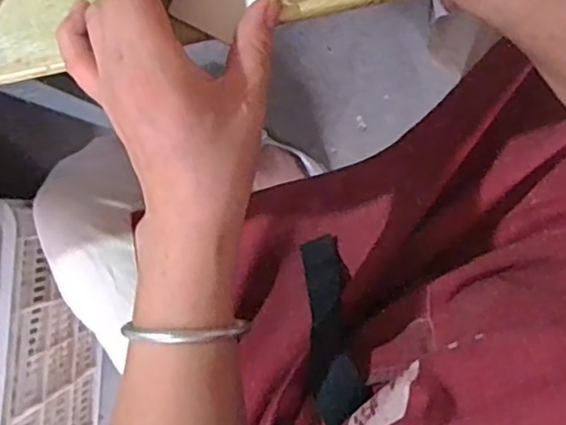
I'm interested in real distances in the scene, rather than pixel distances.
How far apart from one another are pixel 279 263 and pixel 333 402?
0.679ft

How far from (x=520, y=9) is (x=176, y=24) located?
0.609 feet

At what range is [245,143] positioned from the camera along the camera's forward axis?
0.33 metres

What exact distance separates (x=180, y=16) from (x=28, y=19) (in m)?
0.09

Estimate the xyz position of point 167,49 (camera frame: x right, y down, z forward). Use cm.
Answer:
(-5.5, -8.0, 29.9)

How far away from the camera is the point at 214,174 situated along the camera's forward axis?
32.1 centimetres

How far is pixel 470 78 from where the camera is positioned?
59.5cm

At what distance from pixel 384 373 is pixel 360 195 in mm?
237

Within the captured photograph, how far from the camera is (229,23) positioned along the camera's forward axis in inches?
13.55

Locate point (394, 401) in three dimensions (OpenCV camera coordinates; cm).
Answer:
(6.2, 9.8, 35.0)

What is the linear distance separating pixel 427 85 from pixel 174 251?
2.731 feet

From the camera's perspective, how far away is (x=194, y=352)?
0.34m

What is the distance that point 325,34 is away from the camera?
3.515 ft

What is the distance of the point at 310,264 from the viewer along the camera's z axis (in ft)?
1.90

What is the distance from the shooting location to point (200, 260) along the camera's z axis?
13.06 inches

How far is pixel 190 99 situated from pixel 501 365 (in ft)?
0.71

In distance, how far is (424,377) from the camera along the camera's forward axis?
0.35 metres

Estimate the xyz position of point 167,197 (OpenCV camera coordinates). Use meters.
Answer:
(-0.056, -0.010, 0.325)
